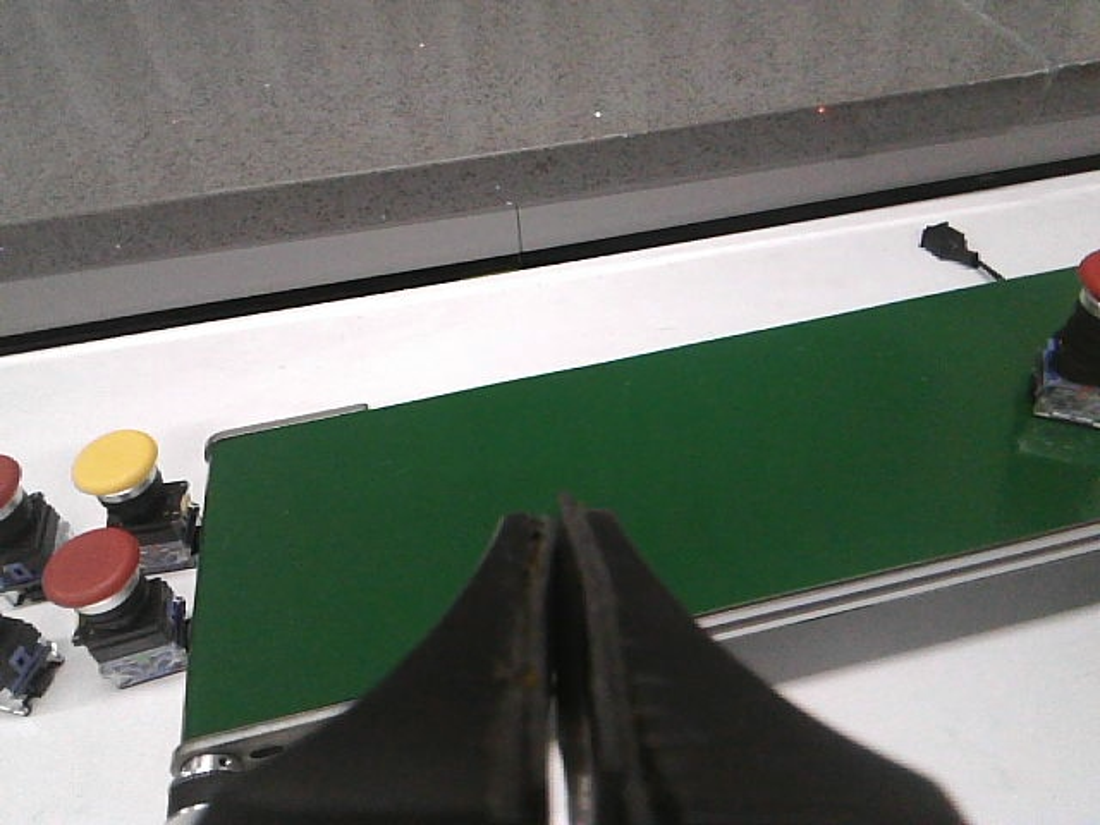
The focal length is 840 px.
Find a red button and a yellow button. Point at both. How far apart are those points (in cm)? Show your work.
Red button: at (93, 566), depth ≈ 35.2 cm
Yellow button: at (116, 463), depth ≈ 39.4 cm
Difference in the image plane ≈ 4.0 cm
Depth difference = 39.4 − 35.2 = 4.2 cm
Distance = √(difference in the image plane² + depth difference²) = √(4.0² + 4.2²) = 5.8 cm
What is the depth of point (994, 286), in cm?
45.0
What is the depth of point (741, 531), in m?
0.350
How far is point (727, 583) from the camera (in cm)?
33.3
